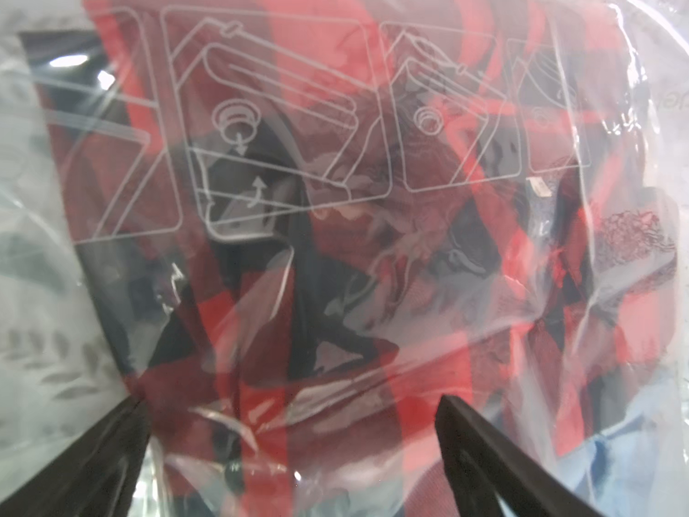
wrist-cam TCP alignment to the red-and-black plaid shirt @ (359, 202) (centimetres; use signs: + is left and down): -2.2, -4.8
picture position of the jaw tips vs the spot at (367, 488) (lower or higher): higher
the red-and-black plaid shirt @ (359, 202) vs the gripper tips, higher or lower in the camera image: higher
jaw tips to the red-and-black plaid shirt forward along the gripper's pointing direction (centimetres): 4.4
